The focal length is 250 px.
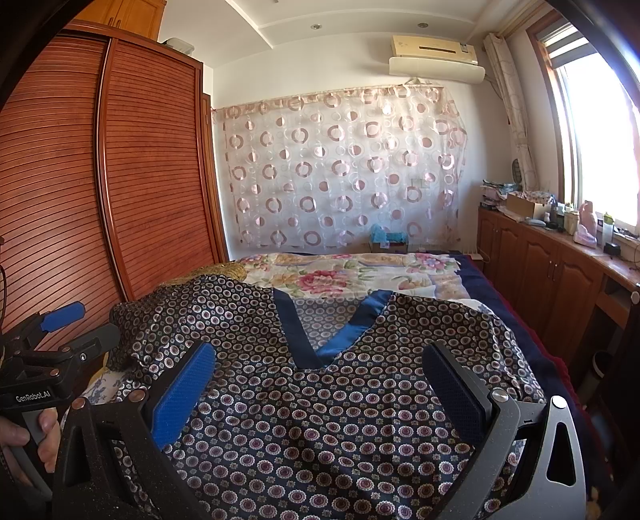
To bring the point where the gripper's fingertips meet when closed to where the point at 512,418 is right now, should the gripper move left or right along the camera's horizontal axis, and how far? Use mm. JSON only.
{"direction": "right", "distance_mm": 58}

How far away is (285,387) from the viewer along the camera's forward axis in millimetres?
268

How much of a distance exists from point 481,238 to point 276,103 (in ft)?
7.010

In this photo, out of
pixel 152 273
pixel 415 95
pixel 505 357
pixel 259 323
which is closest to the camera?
pixel 505 357

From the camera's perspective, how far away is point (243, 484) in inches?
6.06

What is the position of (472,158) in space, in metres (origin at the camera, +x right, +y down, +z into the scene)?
(1.290, -1.015, 1.678)

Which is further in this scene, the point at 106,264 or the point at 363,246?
the point at 363,246

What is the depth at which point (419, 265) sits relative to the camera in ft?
4.271

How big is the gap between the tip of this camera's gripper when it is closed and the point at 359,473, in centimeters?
12.5

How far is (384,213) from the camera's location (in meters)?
2.044

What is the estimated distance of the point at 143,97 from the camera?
0.724 m

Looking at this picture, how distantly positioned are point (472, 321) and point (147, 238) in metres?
1.181

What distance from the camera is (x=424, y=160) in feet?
5.894

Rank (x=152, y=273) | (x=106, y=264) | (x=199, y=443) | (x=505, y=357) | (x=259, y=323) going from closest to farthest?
1. (x=199, y=443)
2. (x=505, y=357)
3. (x=259, y=323)
4. (x=106, y=264)
5. (x=152, y=273)

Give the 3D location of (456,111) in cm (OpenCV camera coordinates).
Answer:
(115.9, -140.2, 156.0)

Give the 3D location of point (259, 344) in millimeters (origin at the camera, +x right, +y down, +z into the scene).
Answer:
(-85, 94, 359)

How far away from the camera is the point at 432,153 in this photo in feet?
5.756

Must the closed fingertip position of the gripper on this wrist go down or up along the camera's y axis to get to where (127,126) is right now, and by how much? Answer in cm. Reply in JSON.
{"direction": "up", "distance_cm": 67.2}

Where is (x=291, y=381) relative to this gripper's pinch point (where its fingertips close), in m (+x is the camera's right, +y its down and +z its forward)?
(-0.031, 0.080, 0.149)

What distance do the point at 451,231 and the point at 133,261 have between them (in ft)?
7.234

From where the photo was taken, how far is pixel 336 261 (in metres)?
1.452

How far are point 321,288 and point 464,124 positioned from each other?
186.2 centimetres

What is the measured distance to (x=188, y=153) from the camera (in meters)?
1.145

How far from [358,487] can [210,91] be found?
2.910 meters

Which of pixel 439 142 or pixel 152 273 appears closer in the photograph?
pixel 152 273

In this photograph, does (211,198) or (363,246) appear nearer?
(211,198)

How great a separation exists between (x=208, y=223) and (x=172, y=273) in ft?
1.388
